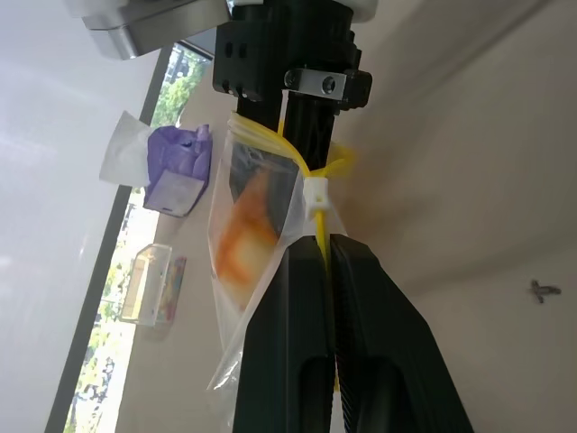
how far away is the spot at pixel (563, 307) from the camera in this shot
~0.102 metres
depth from camera for the spot at pixel (321, 57)
~0.139 metres
Find the distance between the spot at pixel (329, 400) and the camera.
~0.064 metres
Given the spot at pixel (473, 59) and the spot at pixel (186, 162), return the one closer to the camera.
The spot at pixel (473, 59)
Depth estimate for the spot at pixel (162, 262), please.
~0.435 metres
